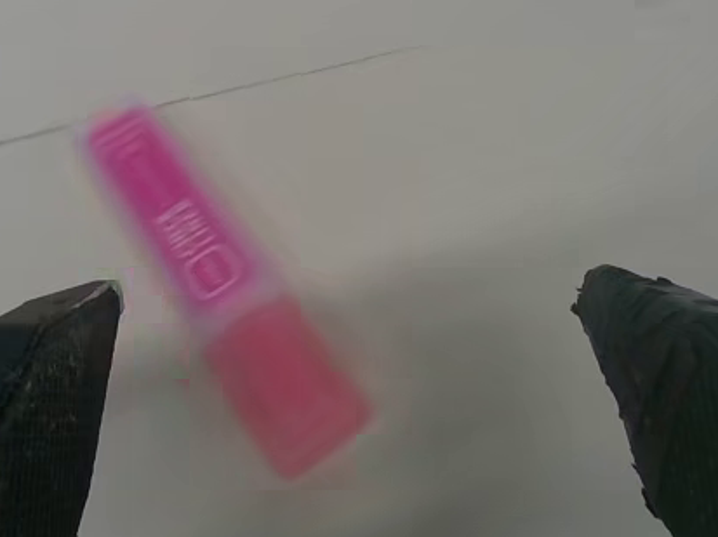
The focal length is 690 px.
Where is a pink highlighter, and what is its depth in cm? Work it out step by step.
Location: (225, 266)
Edges: (183, 308), (261, 254)
Span in the image = sqrt((261 - 183)^2 + (308 - 254)^2) = 95 px
Real span ≈ 2.3 cm
Distance = focal length * real span / span in the image = 690 * 2.3 / 95 = 16.7 cm
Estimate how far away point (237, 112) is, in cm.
18.9
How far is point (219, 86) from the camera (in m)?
0.194
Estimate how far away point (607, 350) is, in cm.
9.4
